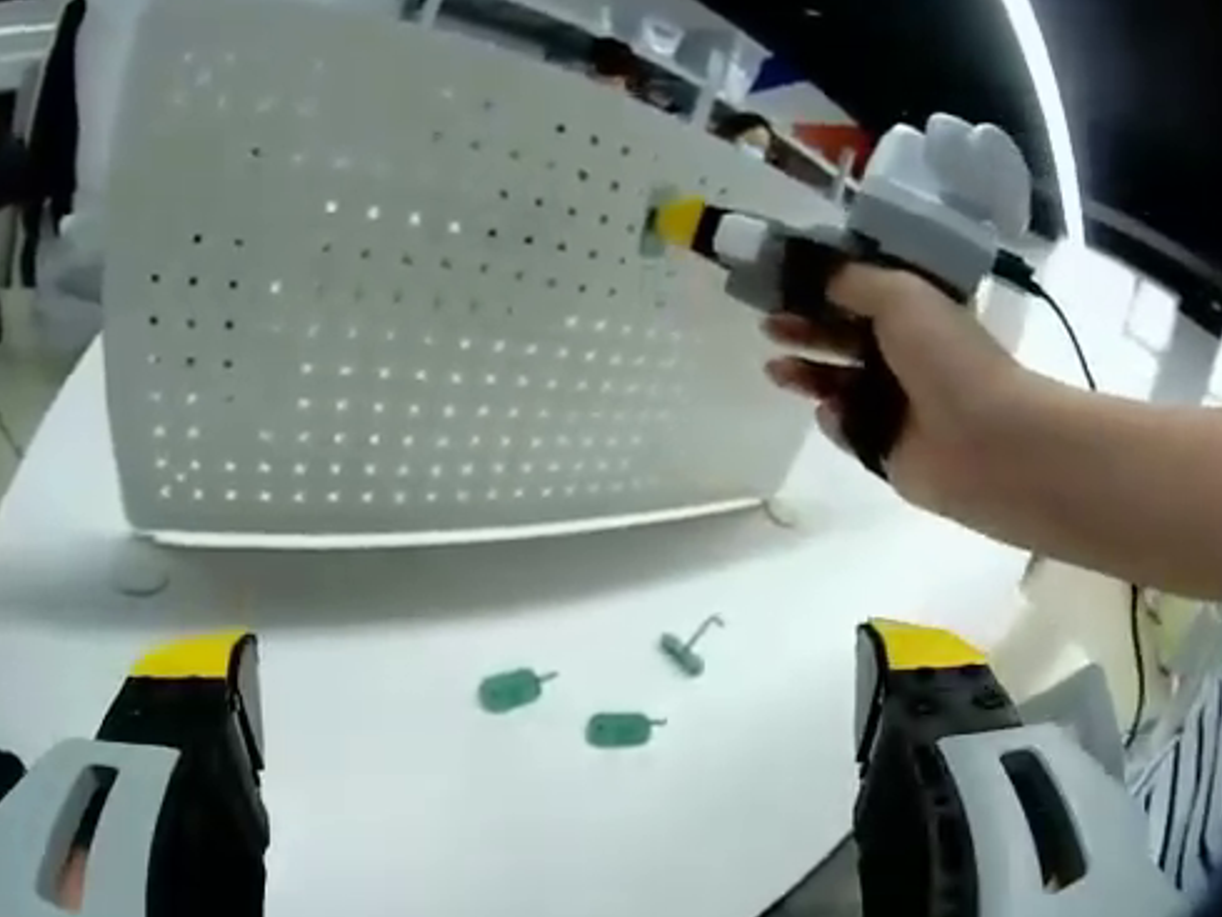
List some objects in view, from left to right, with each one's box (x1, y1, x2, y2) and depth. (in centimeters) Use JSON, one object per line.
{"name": "green hook", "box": [477, 667, 557, 715], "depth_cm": 30.2}
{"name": "green hook", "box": [585, 712, 667, 750], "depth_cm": 29.0}
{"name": "green hook", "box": [660, 615, 725, 677], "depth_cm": 37.5}

